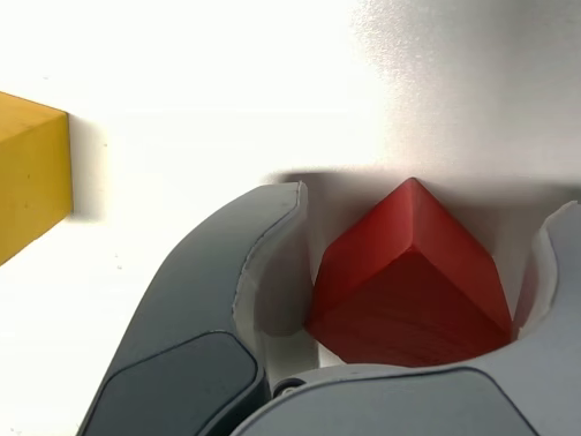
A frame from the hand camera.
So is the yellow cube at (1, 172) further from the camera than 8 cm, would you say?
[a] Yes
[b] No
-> a
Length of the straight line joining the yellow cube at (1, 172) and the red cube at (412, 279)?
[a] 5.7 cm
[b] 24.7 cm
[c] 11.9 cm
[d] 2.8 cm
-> c
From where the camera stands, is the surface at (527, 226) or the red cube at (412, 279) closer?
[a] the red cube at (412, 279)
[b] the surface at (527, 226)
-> a
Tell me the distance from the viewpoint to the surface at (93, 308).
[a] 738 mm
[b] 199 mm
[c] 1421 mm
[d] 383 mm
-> b
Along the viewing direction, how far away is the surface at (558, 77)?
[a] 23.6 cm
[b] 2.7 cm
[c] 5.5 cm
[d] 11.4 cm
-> d
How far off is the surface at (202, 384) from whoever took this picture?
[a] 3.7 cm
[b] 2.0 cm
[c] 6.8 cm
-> c
